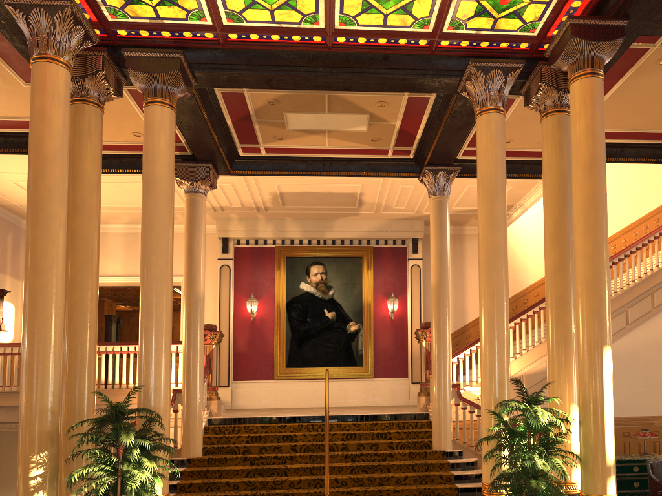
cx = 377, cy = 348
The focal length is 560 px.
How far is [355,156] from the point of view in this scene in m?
10.1

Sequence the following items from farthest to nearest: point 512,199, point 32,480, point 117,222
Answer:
point 117,222 → point 512,199 → point 32,480

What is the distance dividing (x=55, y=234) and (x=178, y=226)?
955 centimetres

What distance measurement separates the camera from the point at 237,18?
6.24 m

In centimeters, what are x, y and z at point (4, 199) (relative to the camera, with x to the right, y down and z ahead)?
(-823, -328, 1241)

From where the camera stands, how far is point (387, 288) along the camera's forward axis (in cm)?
1473

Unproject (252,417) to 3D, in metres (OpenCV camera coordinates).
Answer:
(-2.28, 1.30, 10.50)

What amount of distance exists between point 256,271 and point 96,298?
823 centimetres

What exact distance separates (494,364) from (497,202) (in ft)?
6.32

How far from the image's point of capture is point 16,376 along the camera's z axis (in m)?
10.4

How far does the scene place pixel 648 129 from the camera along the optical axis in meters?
9.26

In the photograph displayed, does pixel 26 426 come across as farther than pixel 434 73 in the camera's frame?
No

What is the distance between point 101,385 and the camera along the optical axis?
10544 mm

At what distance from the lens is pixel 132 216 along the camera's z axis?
13.8 meters

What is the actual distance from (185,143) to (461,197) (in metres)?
6.21

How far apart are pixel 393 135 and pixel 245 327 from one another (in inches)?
272

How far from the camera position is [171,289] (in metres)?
6.45

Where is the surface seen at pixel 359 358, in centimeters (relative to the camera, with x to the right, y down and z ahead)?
(-41, 26, 1454)

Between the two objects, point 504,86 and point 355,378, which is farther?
point 355,378

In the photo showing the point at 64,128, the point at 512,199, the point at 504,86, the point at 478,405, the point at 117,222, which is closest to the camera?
the point at 64,128

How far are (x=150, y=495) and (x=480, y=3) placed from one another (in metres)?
6.09

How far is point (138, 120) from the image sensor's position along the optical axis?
862 centimetres

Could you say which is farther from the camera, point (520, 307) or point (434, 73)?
point (520, 307)
